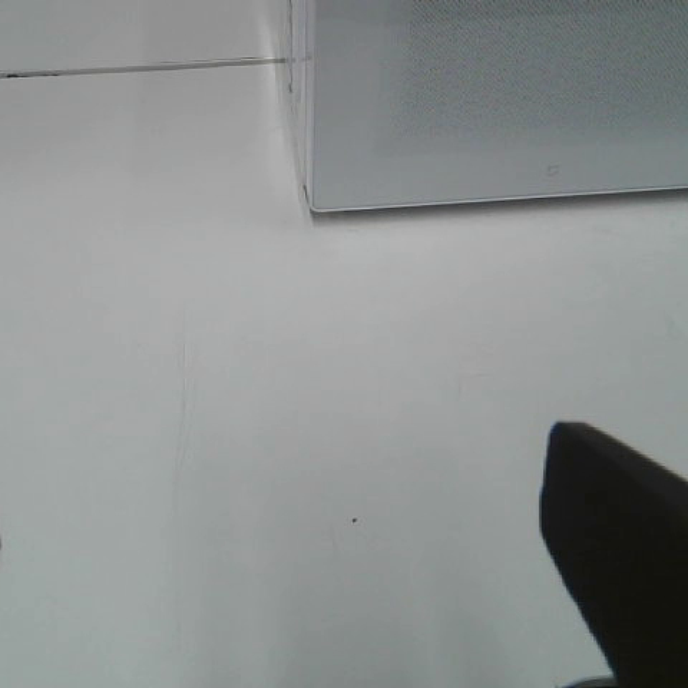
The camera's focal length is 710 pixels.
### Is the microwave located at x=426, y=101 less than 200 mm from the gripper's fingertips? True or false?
False

